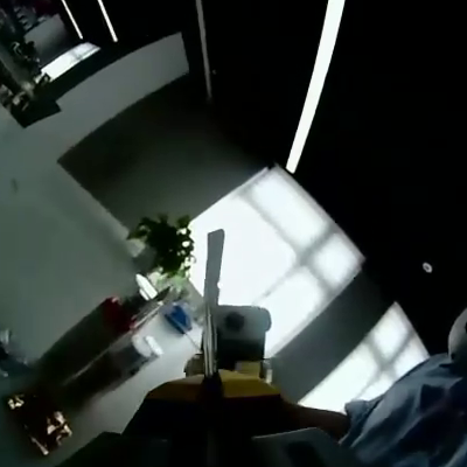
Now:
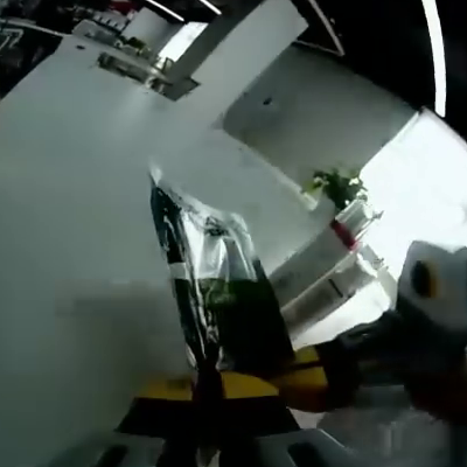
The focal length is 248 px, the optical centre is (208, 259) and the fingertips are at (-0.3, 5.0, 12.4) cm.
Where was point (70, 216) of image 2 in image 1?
out of view
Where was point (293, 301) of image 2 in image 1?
[76, 375]
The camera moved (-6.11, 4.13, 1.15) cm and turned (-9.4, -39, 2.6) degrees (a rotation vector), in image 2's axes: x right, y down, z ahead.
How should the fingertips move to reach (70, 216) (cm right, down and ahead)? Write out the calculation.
In image 1: out of view, so can't triangulate
Depth by eye ≈ 18.2 cm
Right of the camera ≈ -11.5 cm
Down from the camera ≈ -3.6 cm
From the fingertips = (right, down, depth) − fingertips = (-11.5, -3.6, 18.2) − (-0.3, 5.0, 12.4) = (-11.2, -8.6, 5.8) cm
Is that point where the fingertips would close? no
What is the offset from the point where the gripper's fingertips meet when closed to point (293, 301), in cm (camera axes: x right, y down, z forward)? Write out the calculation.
In image 1: (76, 375)
Lens distortion: too large to triangulate
Depth by eye ≈ 27.2 cm
Right of the camera ≈ 9.8 cm
Down from the camera ≈ 4.8 cm
From the fingertips = (right, down, depth) − fingertips = (9.8, 4.8, 27.2) − (-0.3, 5.0, 12.4) = (10.1, -0.2, 14.8) cm
Is that point where the fingertips would close? no
